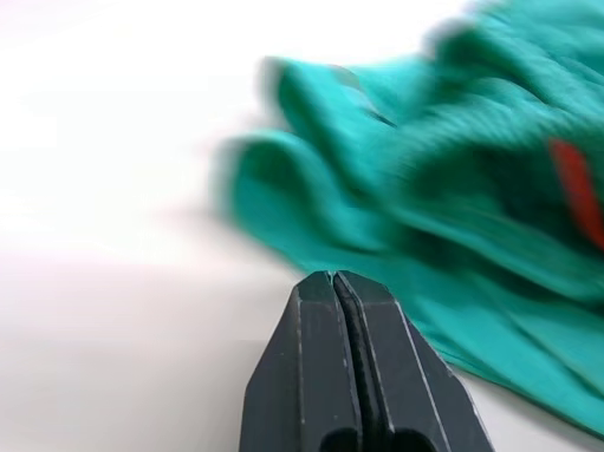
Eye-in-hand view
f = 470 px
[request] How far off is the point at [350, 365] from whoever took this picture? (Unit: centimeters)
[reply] 6 centimeters.
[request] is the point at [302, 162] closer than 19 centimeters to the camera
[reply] Yes.
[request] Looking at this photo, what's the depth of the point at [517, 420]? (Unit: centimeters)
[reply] 11 centimeters.
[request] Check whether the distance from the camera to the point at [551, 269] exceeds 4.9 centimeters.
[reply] Yes.
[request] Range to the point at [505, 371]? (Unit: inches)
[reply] 4 inches.
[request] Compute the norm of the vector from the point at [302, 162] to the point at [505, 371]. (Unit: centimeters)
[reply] 7 centimeters.
